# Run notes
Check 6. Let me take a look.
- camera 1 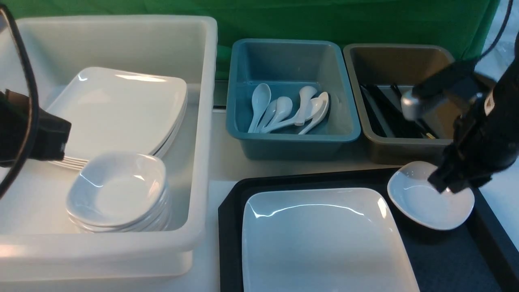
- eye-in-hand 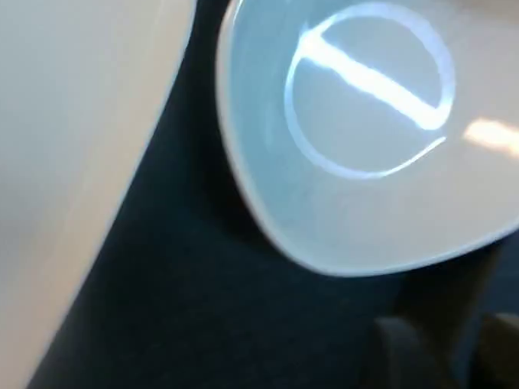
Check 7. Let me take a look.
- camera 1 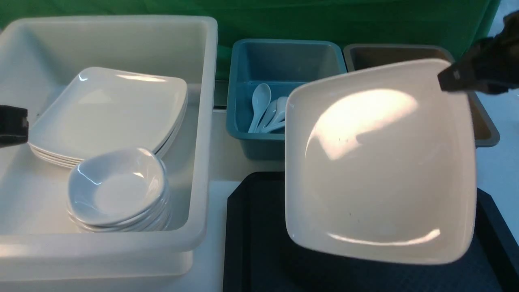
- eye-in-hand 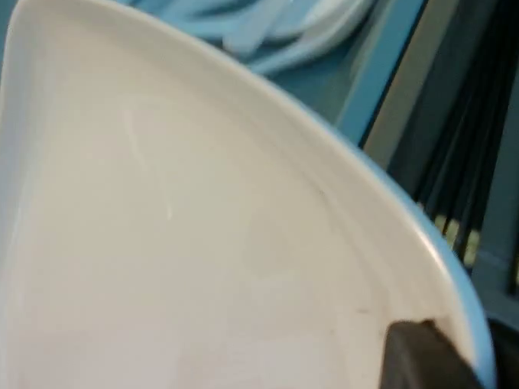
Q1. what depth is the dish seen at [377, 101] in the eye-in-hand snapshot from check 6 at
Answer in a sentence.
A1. It's roughly 10.6 inches from the lens.

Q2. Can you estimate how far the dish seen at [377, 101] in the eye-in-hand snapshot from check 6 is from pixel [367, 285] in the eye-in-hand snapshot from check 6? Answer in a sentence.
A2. It comes to 2.8 inches.

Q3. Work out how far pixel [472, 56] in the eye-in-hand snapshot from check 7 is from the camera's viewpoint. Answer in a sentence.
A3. I'd say 18.2 inches.

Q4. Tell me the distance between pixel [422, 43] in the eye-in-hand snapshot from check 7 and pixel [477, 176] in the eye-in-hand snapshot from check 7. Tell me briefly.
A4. Estimated: 4.3 inches.

